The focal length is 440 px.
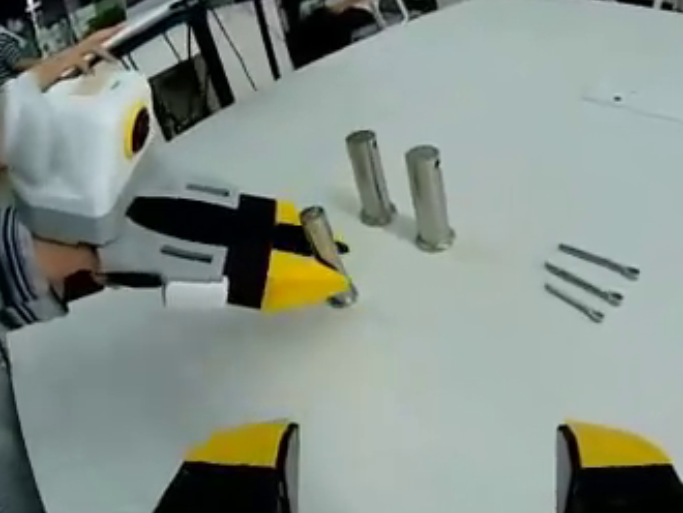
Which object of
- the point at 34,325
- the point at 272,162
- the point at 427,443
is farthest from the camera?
the point at 272,162

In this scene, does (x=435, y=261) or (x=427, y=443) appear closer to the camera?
(x=427, y=443)

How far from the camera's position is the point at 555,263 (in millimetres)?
234

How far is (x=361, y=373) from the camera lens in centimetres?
21.6

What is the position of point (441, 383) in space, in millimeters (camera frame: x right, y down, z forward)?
(46, 61, 199)

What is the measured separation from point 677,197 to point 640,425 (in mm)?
184

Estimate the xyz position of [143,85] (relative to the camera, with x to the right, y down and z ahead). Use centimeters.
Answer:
(-9.6, -7.8, 18.3)

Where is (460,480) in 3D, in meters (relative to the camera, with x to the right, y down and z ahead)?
(0.046, 0.094, 0.161)

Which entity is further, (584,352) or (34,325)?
(34,325)

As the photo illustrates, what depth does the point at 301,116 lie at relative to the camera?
0.492 m

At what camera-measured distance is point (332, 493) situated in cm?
17.1

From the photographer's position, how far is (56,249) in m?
0.183

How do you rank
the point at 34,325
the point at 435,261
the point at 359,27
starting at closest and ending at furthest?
the point at 435,261
the point at 34,325
the point at 359,27

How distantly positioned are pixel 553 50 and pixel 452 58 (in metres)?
0.146

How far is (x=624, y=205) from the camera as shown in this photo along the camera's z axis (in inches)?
9.93

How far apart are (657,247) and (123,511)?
1.117 feet

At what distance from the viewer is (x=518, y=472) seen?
0.155 m

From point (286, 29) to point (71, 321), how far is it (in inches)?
86.73

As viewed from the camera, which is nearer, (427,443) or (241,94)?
(427,443)

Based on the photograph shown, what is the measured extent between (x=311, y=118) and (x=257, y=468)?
443mm

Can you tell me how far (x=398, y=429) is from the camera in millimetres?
188

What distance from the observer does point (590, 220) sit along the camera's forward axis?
0.251m
